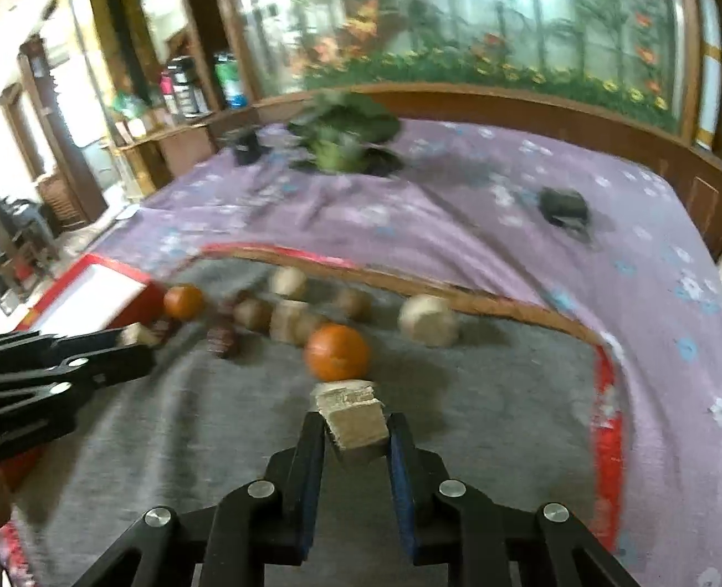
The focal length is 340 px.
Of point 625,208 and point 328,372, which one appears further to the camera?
point 625,208

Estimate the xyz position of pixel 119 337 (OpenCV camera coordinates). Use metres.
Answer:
(-0.140, 0.021, 0.162)

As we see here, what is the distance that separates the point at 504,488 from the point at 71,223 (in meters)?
4.535

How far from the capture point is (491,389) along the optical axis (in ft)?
0.592

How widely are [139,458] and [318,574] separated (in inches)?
5.47

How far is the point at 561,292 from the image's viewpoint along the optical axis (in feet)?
0.769

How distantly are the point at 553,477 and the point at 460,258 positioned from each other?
182 millimetres

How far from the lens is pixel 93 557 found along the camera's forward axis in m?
0.113

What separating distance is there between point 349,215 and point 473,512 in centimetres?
31.3

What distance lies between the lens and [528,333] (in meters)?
0.201

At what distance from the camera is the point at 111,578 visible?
3.5cm

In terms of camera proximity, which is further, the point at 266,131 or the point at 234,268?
the point at 266,131

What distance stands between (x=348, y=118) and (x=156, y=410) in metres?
0.368

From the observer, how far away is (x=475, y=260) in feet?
0.871

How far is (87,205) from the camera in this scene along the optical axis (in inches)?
106.88

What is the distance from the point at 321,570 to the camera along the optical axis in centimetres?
12.0

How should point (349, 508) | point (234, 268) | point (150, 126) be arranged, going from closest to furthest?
point (349, 508) < point (234, 268) < point (150, 126)

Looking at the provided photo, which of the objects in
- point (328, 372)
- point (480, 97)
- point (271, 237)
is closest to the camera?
point (328, 372)

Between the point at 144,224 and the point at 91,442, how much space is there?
385mm

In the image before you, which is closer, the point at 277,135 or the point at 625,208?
the point at 625,208

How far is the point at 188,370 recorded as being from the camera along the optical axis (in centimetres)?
22.1

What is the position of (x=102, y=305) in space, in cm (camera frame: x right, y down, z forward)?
(-29.0, 0.3, 30.6)

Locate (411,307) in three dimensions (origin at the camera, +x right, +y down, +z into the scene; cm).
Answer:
(3.1, 0.8, 20.6)
